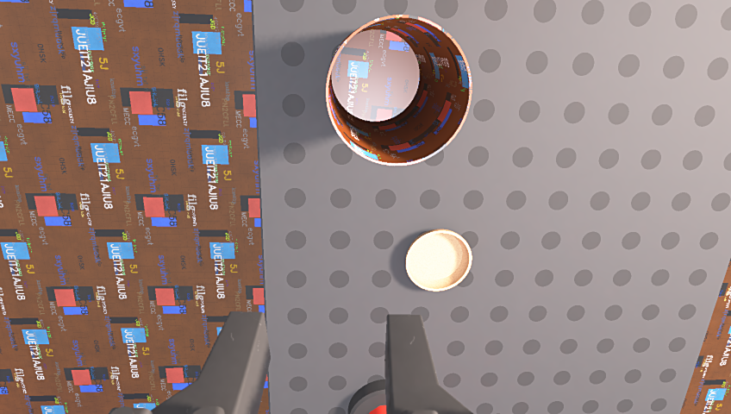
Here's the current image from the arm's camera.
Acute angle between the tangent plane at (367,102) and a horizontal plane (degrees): 0
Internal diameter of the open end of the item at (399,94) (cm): 8.5
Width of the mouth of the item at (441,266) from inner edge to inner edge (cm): 6.3
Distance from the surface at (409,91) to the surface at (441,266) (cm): 18.5
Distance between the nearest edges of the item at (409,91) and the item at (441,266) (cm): 11.8
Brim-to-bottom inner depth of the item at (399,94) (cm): 15.1
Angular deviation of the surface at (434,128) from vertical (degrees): 0
